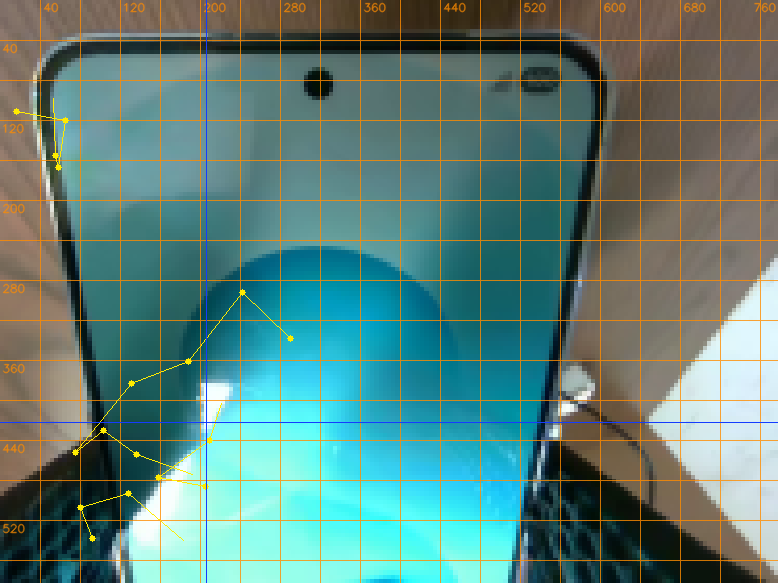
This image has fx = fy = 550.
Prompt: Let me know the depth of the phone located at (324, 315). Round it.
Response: About 3 in.

